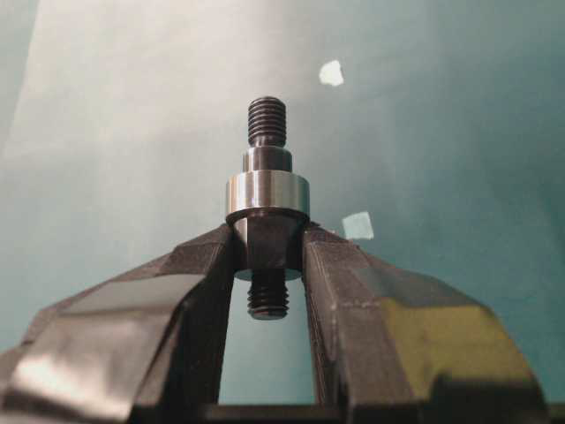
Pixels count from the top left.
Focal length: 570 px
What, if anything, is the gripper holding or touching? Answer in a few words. A metal shaft with threaded ends
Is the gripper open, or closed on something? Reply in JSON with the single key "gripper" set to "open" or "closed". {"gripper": "closed"}
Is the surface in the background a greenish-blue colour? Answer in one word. Yes
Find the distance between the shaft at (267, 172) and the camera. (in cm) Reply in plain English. Estimated at 15.7 centimetres.
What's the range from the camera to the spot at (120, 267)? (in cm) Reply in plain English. I'd say 25.4 centimetres.
